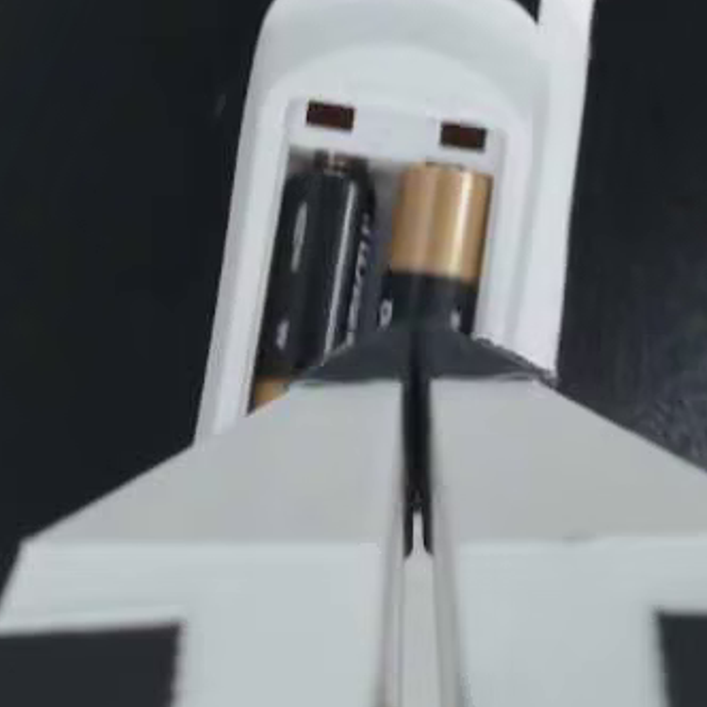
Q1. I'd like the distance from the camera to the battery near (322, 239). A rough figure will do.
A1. 0.20 metres.

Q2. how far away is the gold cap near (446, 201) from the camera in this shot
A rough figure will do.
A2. 0.19 metres.

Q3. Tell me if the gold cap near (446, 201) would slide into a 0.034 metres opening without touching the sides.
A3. Yes.

